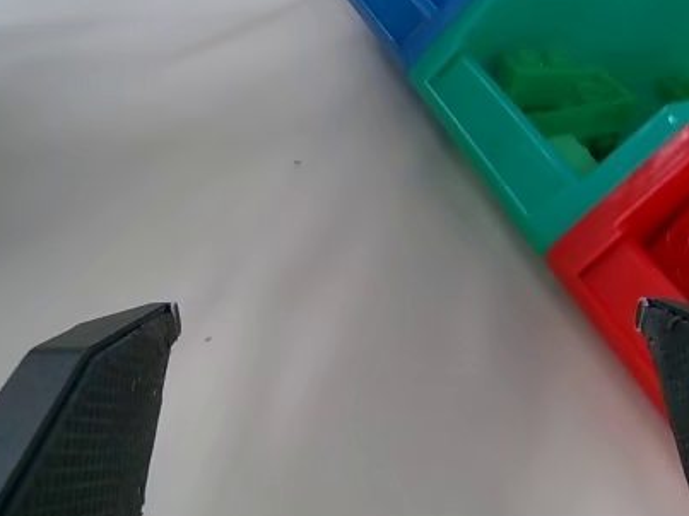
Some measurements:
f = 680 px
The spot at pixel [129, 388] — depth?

8.4 centimeters

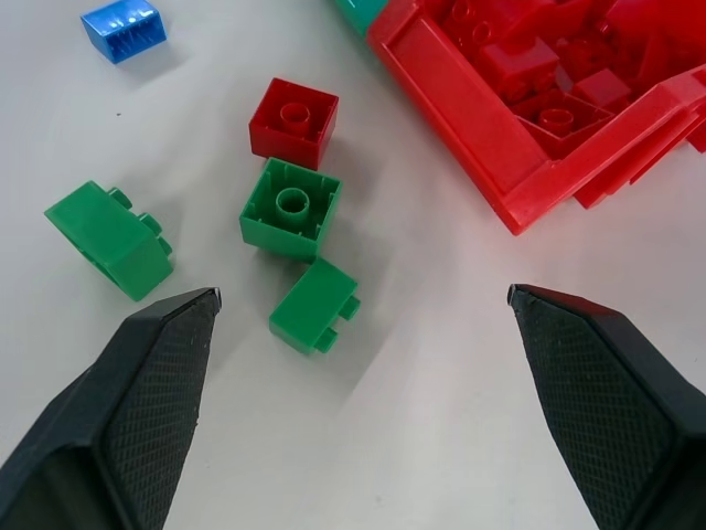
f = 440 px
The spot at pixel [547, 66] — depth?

18.7 centimeters

